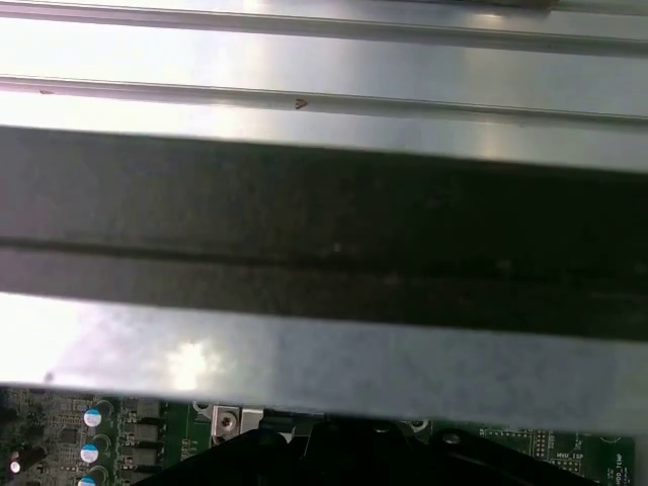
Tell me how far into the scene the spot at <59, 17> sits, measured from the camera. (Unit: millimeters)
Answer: Approx. 210mm.
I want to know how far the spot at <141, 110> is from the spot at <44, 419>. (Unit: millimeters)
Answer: Approx. 156mm.
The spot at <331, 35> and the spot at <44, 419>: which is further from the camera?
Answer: The spot at <331, 35>.
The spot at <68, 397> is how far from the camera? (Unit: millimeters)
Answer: Approx. 176mm.
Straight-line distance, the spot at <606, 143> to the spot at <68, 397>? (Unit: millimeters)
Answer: Approx. 293mm.
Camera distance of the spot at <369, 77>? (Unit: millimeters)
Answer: Approx. 209mm.
